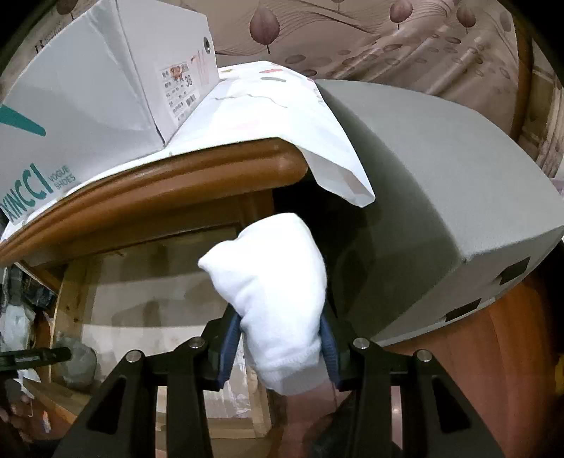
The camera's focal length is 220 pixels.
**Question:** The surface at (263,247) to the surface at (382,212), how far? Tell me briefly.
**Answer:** Straight line: 12.6 cm.

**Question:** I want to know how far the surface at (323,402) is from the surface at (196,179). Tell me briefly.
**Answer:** Roughly 49.5 cm.

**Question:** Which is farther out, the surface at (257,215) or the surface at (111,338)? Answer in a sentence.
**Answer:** The surface at (111,338) sits farther back.

